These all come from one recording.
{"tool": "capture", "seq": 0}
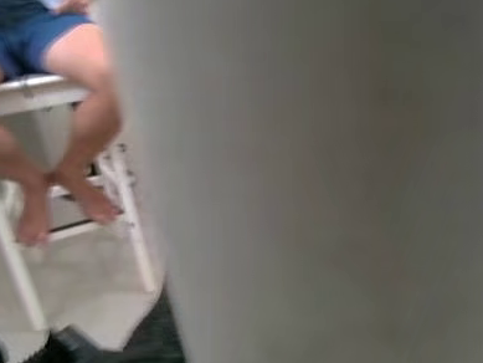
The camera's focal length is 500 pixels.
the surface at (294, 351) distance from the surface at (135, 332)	0.028 m
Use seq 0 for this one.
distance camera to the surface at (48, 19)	1.081 m
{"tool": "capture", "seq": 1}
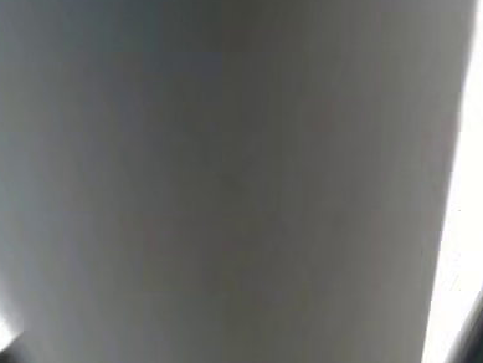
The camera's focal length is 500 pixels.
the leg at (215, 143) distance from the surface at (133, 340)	0.025 m
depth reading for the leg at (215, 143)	0.047 m
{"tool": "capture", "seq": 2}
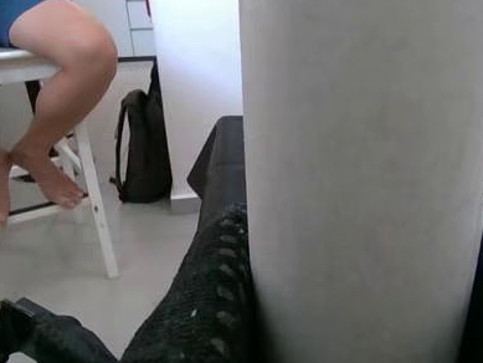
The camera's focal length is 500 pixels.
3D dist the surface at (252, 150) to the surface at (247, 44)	0.013 m
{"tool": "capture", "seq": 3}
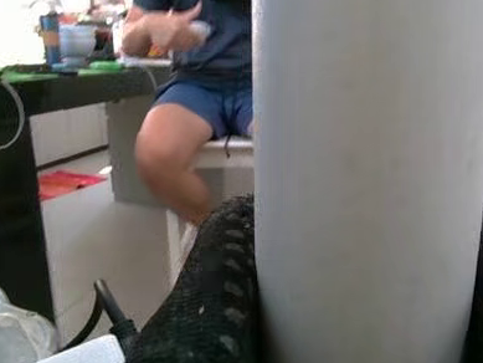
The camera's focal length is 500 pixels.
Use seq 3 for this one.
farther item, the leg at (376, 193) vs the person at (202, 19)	the person
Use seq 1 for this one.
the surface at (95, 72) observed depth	0.043 m
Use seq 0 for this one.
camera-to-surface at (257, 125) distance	0.051 m
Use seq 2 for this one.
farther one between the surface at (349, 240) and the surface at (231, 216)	the surface at (231, 216)
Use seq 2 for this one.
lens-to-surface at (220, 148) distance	0.527 m
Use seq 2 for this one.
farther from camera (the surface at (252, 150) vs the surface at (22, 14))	the surface at (22, 14)
